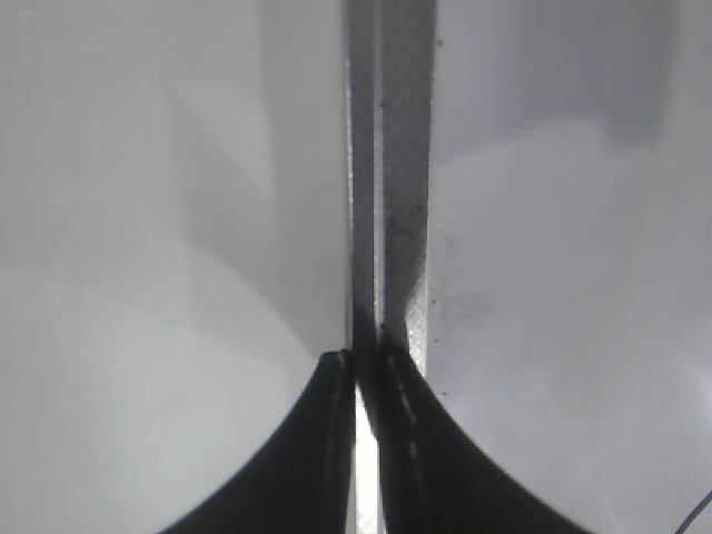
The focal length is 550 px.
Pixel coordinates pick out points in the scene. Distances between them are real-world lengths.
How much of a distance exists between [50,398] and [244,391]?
1.69 inches

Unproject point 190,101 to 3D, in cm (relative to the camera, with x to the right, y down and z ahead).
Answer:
(-3.1, -2.8, 10.3)

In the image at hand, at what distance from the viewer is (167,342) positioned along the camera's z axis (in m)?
0.120

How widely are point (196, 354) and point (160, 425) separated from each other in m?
0.021

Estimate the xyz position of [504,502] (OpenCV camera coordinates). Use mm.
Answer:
(18, 31, 67)

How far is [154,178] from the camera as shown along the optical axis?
0.108 m

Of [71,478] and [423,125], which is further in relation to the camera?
[71,478]

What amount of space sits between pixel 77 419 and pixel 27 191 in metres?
0.053

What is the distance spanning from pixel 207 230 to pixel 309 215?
0.83 inches

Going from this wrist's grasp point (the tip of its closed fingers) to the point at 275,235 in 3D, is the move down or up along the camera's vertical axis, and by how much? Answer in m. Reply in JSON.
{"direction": "up", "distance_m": 0.038}

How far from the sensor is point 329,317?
11.9 centimetres

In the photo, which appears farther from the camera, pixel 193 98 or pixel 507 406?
pixel 507 406

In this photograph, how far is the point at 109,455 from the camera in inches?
5.08

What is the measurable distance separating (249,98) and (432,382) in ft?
0.236

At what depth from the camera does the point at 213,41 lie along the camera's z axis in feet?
0.327

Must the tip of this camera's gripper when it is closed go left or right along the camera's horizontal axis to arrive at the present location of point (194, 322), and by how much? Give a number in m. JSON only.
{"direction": "left", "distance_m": 0.038}

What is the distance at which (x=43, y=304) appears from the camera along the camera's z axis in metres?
0.116

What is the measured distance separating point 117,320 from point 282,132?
5.4cm

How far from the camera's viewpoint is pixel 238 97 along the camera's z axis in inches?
4.04

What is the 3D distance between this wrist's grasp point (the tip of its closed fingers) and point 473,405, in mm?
25

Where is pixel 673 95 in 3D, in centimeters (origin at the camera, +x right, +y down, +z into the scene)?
(5.9, -2.9, 10.3)

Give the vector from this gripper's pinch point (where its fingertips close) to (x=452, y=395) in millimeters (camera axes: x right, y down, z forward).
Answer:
(19, -2, 5)

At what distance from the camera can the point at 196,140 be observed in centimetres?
10.5

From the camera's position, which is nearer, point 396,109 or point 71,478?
point 396,109

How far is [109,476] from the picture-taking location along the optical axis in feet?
0.430
